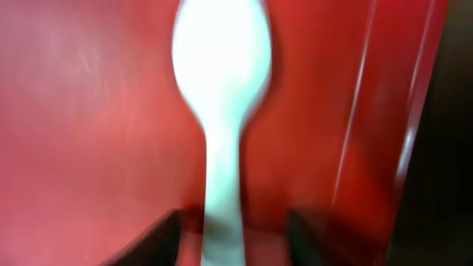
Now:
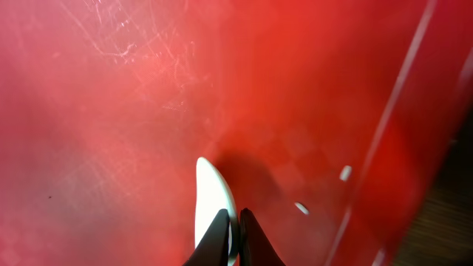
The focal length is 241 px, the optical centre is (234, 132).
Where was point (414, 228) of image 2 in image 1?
out of view
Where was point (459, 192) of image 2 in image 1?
out of view
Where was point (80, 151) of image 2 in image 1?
out of view
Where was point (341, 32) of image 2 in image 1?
[270, 174]
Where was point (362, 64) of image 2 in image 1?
[293, 200]
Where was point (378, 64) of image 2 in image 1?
[306, 199]
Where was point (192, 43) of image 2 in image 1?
[133, 187]
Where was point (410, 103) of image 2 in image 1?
[340, 230]
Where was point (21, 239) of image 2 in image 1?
out of view
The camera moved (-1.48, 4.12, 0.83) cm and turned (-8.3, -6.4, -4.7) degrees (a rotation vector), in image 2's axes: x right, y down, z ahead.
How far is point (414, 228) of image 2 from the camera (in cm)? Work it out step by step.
Same point in image 1: out of view, so can't triangulate
Depth ≈ 10.1 cm
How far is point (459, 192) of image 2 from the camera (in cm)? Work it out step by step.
Same point in image 1: out of view, so can't triangulate
Depth ≈ 9.5 cm
